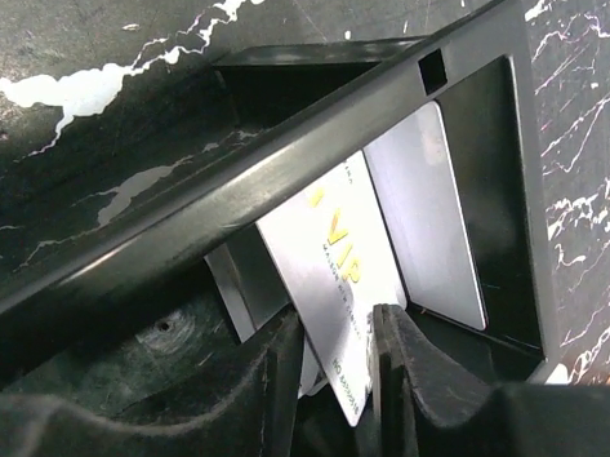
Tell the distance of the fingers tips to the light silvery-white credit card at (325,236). about 0.9 inches
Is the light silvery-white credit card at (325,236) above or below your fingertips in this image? above
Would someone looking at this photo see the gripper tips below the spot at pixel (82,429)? no
